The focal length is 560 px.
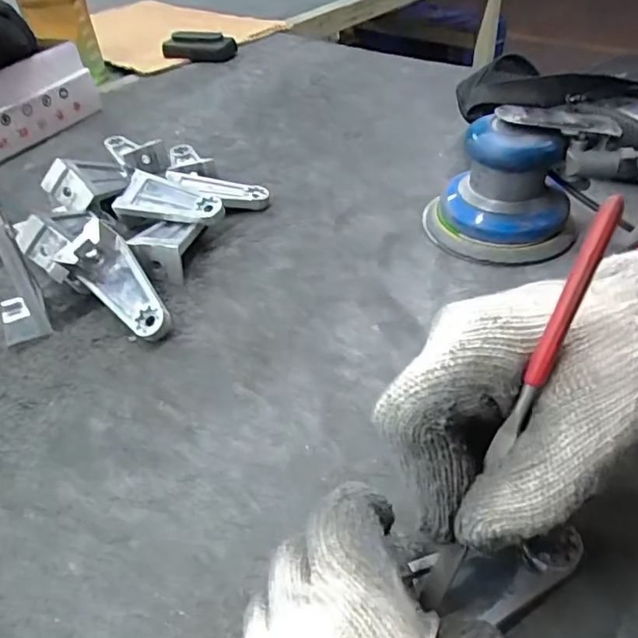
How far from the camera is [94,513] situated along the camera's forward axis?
28.6 centimetres

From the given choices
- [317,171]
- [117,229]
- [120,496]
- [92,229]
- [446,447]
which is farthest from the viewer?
[317,171]

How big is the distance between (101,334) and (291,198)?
0.726 feet

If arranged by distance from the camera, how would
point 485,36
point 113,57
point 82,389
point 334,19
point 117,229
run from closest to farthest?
point 82,389
point 117,229
point 113,57
point 334,19
point 485,36

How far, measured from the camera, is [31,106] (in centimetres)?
62.6

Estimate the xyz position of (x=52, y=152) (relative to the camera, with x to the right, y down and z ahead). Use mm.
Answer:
(-290, -181, 608)

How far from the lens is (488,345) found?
0.643ft

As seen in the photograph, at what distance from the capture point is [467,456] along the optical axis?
20.3cm

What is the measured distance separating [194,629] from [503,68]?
0.512 m

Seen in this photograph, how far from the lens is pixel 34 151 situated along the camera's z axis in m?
0.620

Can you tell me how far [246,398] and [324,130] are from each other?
15.85 inches

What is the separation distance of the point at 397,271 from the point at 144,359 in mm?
197

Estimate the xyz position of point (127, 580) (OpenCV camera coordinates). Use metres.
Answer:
(-0.089, 0.122, 0.258)

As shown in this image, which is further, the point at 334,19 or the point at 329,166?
the point at 334,19

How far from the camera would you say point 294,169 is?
0.570 m

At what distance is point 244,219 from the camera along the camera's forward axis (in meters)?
0.497

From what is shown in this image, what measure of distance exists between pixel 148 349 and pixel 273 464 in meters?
0.133

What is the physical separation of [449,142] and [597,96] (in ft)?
0.465

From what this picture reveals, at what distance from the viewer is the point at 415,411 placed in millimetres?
195

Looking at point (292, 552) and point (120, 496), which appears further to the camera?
point (120, 496)

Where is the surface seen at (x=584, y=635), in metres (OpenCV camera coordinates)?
(0.110, 0.131, 0.227)

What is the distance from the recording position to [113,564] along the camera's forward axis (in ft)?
0.869

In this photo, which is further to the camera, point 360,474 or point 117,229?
point 117,229
